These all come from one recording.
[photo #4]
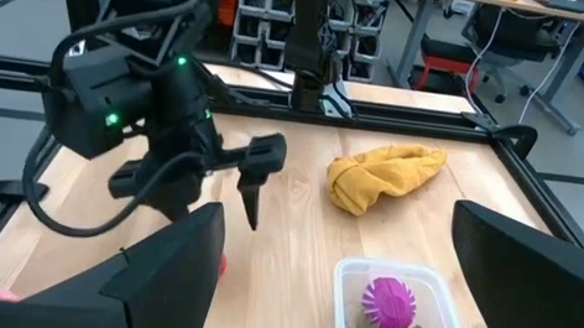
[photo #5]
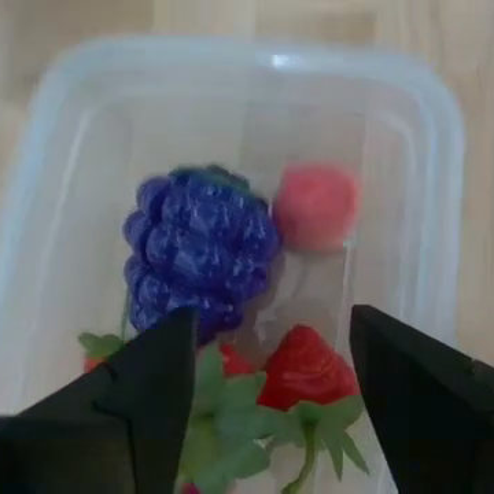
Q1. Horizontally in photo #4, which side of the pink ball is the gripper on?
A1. left

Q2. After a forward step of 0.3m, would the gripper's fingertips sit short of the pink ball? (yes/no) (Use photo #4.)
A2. no

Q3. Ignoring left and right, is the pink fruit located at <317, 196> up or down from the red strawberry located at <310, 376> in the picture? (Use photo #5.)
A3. up

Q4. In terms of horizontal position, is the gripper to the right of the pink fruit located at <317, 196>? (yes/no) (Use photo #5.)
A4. no

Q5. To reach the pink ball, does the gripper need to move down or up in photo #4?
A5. down

